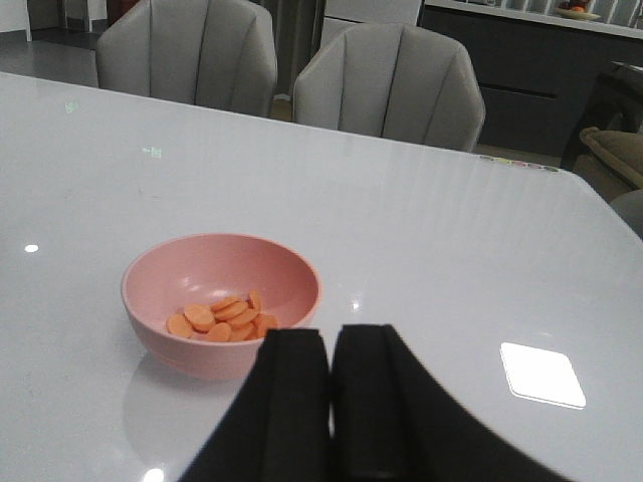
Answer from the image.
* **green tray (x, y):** not in frame
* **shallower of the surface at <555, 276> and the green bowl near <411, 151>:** green bowl not found
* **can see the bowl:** yep
